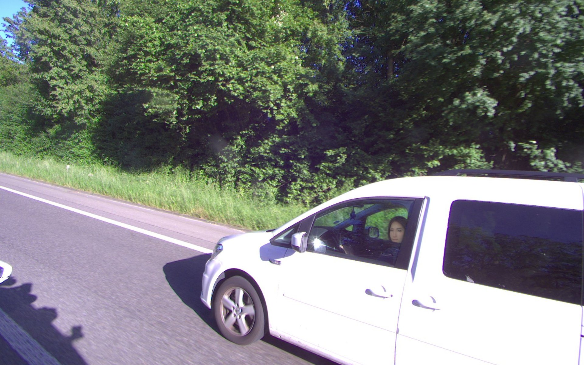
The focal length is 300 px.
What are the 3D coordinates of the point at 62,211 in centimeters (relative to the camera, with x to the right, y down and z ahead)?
(-695, 60, 904)

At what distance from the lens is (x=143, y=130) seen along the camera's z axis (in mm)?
19607

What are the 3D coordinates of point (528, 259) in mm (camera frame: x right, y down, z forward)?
(1435, 404, 1834)

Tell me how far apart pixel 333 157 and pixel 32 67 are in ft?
76.1

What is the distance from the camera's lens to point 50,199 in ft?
37.3

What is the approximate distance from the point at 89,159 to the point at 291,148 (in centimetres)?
1869

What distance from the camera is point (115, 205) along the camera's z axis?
12.2m

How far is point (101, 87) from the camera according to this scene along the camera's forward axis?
75.6ft

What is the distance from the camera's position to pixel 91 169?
2091 centimetres

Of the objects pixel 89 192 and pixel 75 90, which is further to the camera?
pixel 75 90

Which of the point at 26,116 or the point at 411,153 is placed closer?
the point at 411,153

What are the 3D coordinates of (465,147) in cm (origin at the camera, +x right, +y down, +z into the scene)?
(588, -143, 1024)

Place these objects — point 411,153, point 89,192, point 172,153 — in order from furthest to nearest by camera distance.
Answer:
point 172,153 → point 89,192 → point 411,153

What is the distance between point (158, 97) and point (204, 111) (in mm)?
3064

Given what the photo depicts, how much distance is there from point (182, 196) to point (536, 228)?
1184cm

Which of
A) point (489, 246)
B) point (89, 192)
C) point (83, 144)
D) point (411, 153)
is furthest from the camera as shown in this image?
point (83, 144)

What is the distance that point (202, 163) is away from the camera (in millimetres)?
16349

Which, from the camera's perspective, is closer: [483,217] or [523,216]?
[523,216]

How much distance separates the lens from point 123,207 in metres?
11.7

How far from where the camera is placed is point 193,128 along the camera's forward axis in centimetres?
1787

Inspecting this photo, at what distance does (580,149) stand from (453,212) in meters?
10.1

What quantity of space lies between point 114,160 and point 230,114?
430 inches

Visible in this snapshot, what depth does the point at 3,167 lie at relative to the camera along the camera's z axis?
21.9 meters
